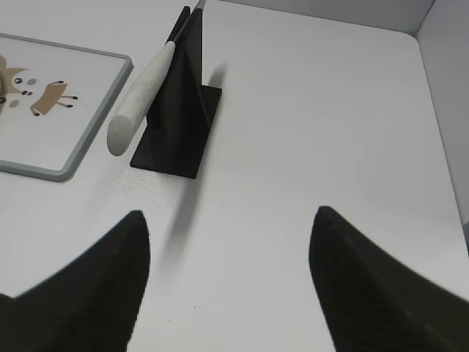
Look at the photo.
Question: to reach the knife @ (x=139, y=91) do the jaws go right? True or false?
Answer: false

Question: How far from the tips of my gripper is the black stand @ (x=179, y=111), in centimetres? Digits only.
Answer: 29.3

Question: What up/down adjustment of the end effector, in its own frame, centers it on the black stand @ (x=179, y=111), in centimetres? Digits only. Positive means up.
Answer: -3.9

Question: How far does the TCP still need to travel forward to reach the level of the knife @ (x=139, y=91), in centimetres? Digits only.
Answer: 18.1

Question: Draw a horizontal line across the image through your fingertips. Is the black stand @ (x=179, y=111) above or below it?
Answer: above

